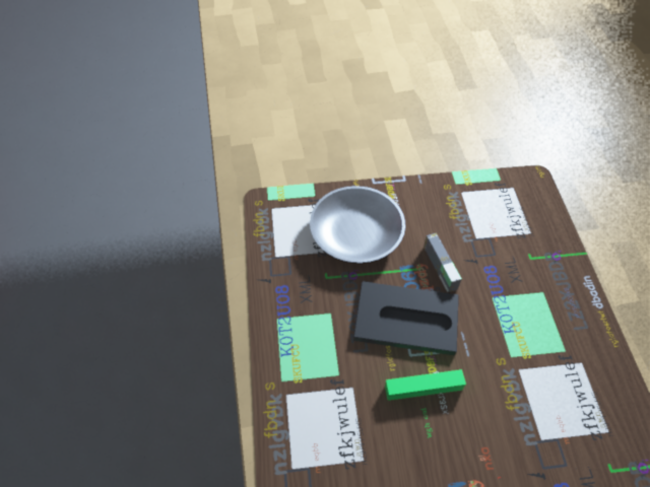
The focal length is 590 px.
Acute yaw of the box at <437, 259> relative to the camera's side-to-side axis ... 71°
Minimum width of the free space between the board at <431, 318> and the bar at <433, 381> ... 0.022 m
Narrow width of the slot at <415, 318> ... 0.021 m
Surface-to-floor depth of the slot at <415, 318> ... 0.008 m
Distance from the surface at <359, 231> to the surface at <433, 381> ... 0.203 m
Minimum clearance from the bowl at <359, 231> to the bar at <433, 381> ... 0.137 m
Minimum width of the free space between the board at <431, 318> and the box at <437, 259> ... 0.006 m
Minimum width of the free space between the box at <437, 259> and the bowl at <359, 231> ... 0.025 m
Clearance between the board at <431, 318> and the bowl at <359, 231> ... 0.021 m
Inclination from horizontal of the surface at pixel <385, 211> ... 39°
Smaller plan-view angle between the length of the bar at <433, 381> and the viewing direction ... 82°
